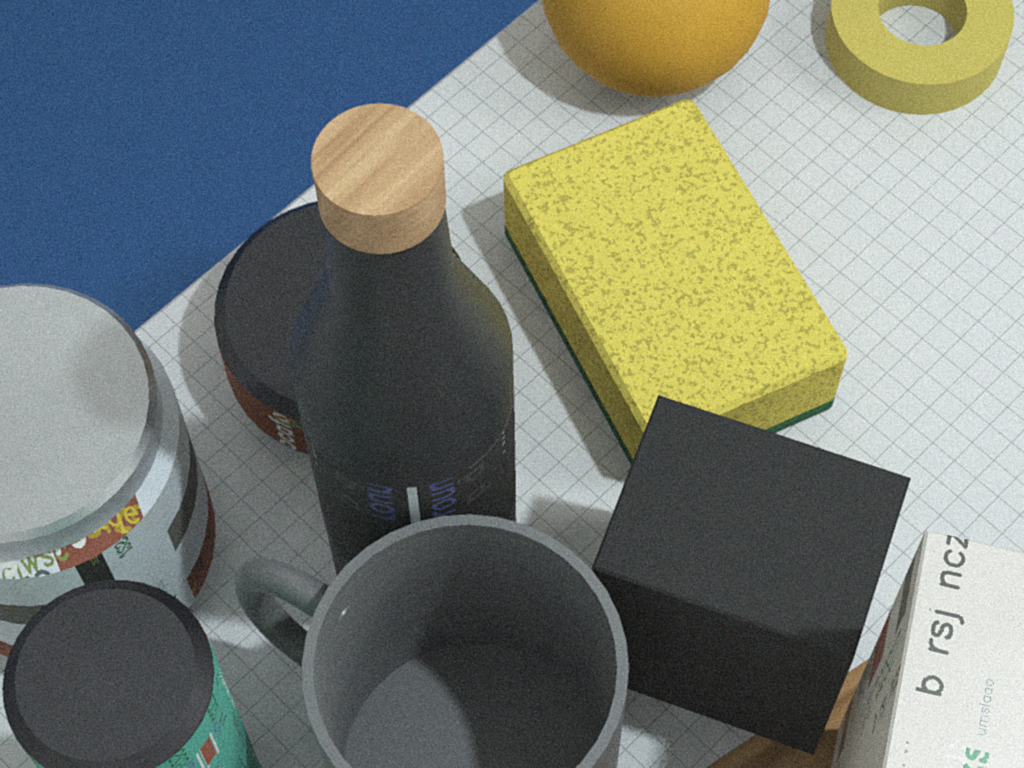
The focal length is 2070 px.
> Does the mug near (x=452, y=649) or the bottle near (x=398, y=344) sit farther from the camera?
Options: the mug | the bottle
the mug
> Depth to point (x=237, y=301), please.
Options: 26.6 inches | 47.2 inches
26.6 inches
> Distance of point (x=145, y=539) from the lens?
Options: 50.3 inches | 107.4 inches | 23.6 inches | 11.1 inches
23.6 inches
